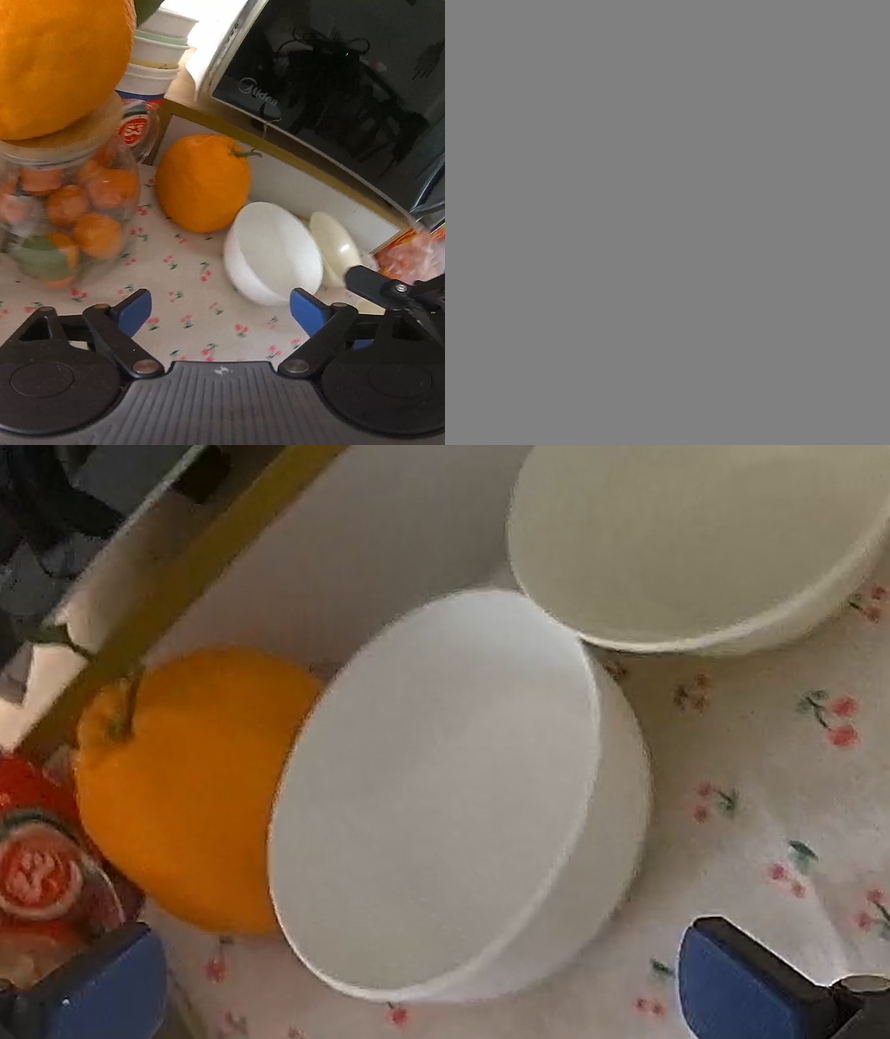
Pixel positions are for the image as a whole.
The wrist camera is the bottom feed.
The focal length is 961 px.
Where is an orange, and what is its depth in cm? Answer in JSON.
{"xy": [197, 795], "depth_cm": 27.3}
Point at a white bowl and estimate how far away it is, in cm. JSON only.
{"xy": [462, 795], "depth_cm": 27.0}
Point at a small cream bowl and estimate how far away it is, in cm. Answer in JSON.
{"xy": [718, 473], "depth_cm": 26.7}
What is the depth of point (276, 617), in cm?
34.8
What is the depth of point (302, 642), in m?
0.36
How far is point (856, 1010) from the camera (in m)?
0.09
